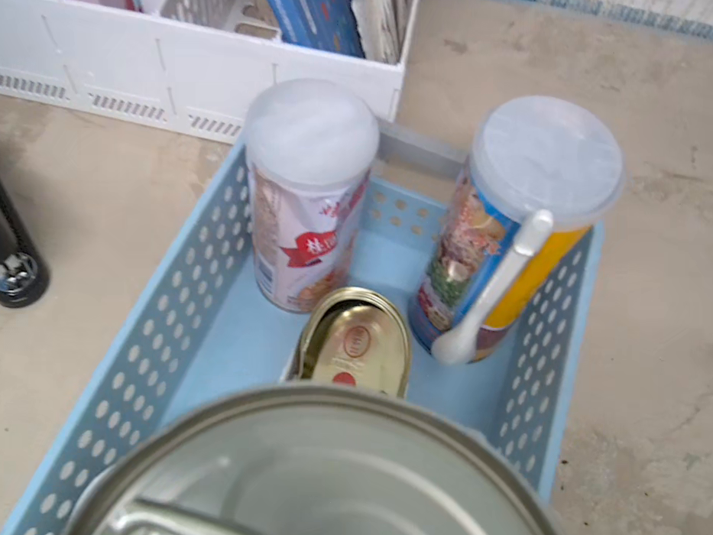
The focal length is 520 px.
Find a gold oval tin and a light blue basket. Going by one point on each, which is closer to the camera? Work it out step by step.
Gold oval tin: at (354, 349), depth ≈ 30.4 cm
Light blue basket: at (207, 342), depth ≈ 34.3 cm
Compare the depths: 30.4 < 34.3
Closer: gold oval tin
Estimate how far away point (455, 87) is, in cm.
44.9
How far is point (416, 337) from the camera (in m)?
0.348
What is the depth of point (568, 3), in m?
0.522
